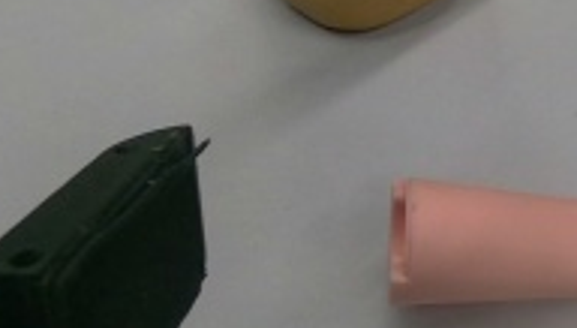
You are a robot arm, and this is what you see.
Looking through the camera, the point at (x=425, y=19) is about 234 mm away.
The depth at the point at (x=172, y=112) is 220 mm.
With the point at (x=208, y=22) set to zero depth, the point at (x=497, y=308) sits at -75 mm.
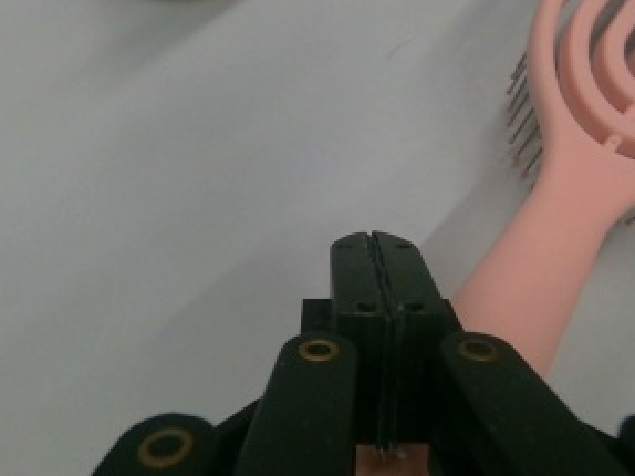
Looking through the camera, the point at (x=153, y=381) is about 122 mm away.
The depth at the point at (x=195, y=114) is 159 mm.
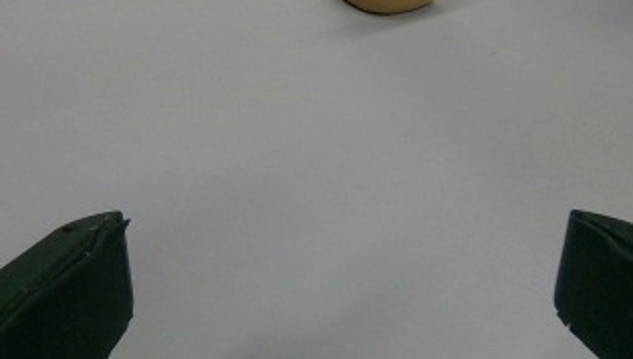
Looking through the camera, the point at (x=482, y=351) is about 146 mm away.
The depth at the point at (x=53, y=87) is 219 mm.
